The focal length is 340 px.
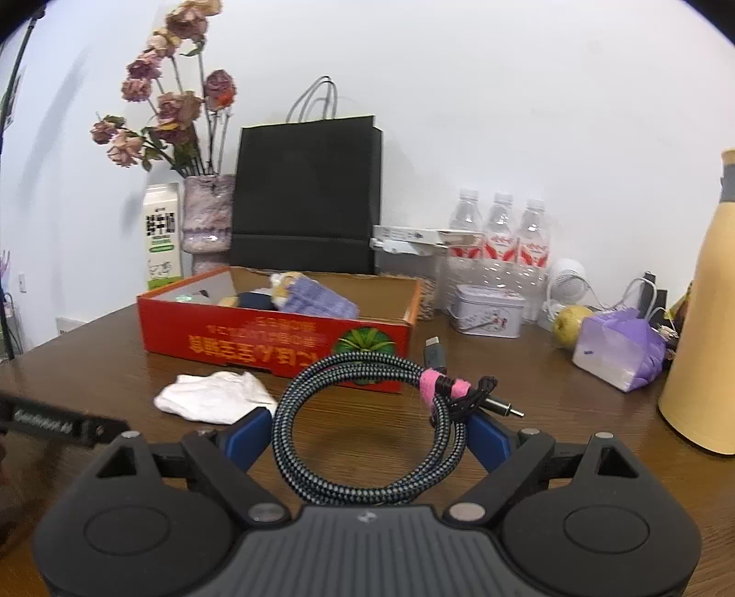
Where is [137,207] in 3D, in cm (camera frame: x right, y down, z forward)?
(-60.3, -32.2, 69.8)

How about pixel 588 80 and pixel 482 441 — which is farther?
pixel 588 80

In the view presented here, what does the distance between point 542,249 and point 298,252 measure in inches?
16.24

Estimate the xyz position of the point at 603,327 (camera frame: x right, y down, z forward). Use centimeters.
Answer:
(29.1, -0.5, 35.3)

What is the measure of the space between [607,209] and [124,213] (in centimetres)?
114.0

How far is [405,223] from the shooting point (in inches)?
23.90

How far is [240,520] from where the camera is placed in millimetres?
54

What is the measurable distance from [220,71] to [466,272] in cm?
54.6

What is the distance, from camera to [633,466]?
62mm

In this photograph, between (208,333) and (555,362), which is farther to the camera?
(555,362)

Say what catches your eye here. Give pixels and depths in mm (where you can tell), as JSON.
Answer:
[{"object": "pear", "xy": [570, 324], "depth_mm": 428}, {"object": "tin", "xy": [487, 310], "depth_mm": 486}, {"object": "yellow bottle", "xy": [703, 331]}, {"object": "red cardboard box", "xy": [276, 342], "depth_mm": 324}, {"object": "purple pack", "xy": [620, 349], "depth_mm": 333}, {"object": "coiled braided cable", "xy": [320, 482]}]

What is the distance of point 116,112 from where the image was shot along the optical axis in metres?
0.619

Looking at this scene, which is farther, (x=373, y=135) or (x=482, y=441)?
(x=373, y=135)

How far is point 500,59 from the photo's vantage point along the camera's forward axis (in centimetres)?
46.1

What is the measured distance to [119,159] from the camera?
426mm

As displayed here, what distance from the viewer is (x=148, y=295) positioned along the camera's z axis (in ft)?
1.187

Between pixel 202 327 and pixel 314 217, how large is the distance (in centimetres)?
27.3

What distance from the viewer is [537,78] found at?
45.8 cm
